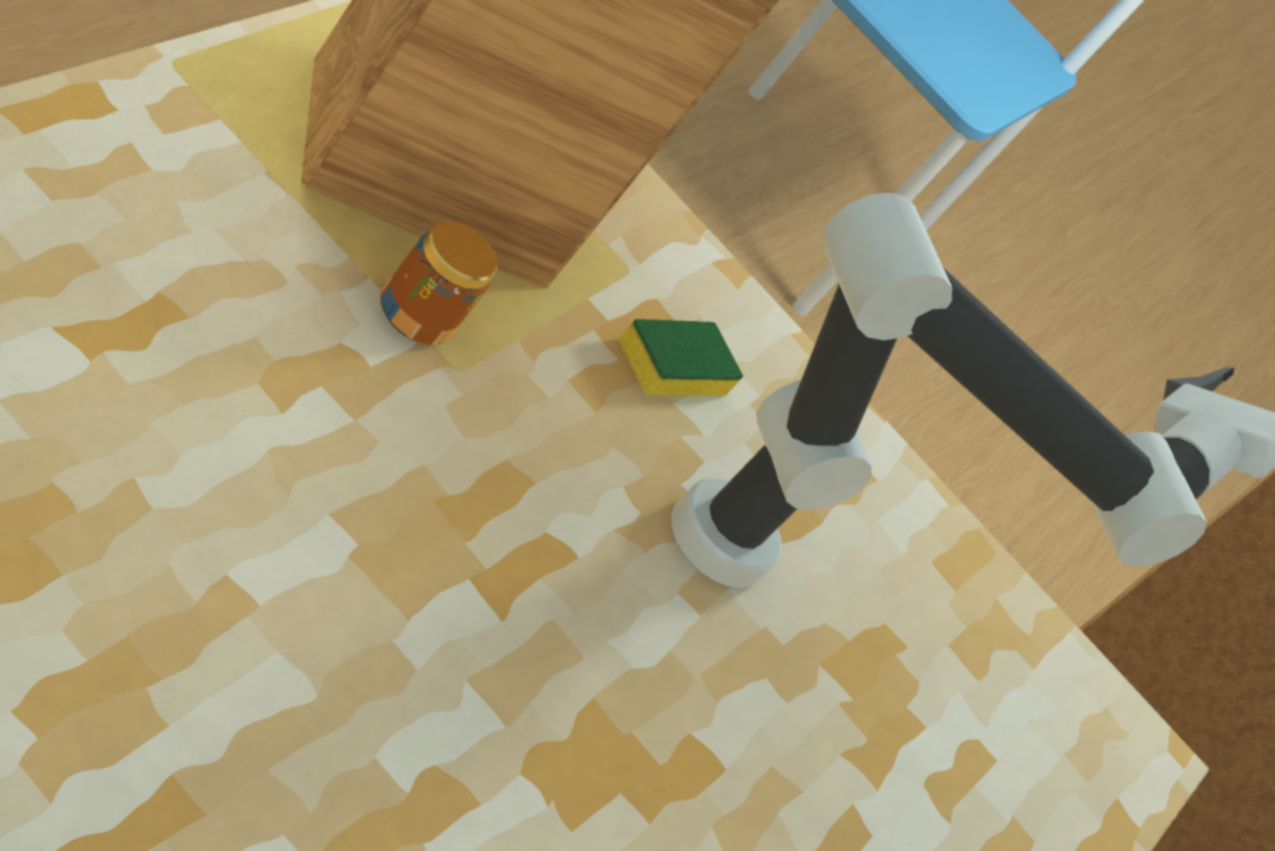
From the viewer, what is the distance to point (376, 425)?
1927 millimetres

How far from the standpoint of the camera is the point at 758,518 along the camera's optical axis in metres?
2.017

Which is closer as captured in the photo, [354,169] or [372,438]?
[372,438]

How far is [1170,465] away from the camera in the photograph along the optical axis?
6.301ft

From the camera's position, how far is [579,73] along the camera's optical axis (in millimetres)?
1987

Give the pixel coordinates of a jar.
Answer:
[439,282]

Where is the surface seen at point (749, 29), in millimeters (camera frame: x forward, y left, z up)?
(1958, -99, 349)

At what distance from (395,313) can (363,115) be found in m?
0.183

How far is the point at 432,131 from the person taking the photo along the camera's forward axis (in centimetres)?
202.9

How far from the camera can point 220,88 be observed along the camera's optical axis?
6.867ft

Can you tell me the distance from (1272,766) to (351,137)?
1.645m

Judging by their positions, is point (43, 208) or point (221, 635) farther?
point (43, 208)

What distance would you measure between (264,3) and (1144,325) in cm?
184.0

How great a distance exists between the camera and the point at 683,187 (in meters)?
3.664

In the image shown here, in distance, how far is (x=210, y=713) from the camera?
1.639 meters

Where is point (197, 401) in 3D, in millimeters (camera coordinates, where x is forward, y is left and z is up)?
(1828, 362, 20)

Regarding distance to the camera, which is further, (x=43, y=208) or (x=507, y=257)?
(x=507, y=257)

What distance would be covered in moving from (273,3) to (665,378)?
1.459 metres
